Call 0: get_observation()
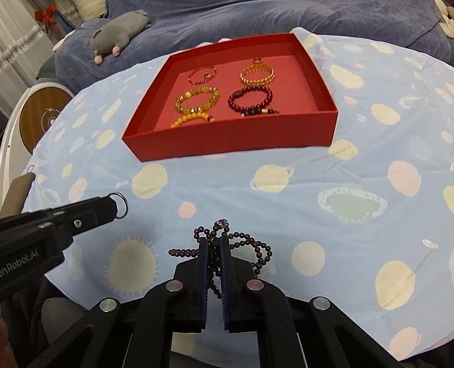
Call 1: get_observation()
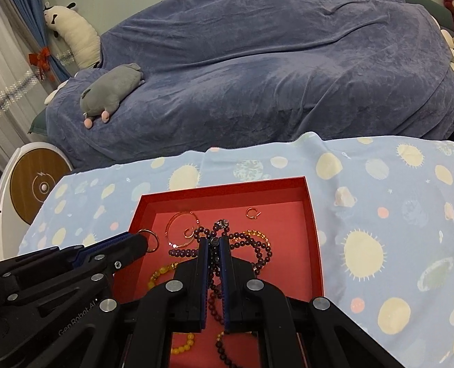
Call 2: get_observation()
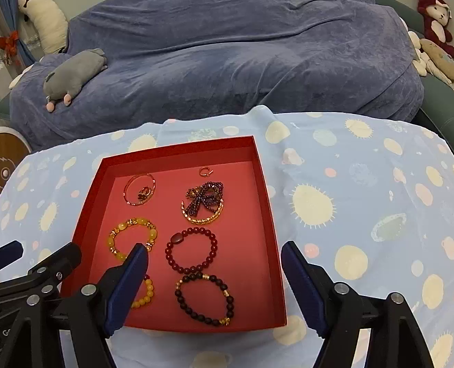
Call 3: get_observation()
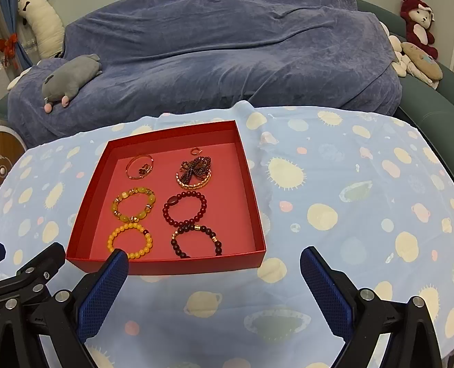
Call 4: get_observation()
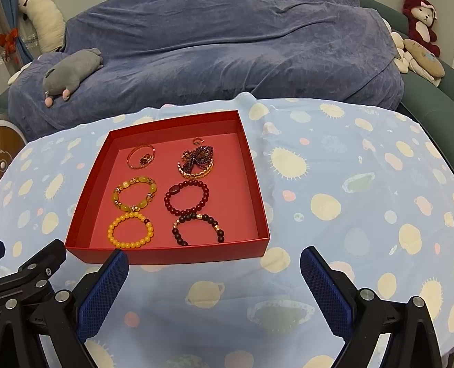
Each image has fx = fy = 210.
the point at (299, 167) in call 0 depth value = 20.9 cm
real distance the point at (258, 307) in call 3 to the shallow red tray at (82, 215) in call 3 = 25.9 cm
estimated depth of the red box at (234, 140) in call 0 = 22.2 cm
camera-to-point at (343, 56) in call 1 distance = 73.8 cm
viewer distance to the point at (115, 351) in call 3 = 16.3 cm
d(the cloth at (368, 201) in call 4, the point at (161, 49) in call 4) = 124.5 cm
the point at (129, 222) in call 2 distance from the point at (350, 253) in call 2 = 29.1 cm
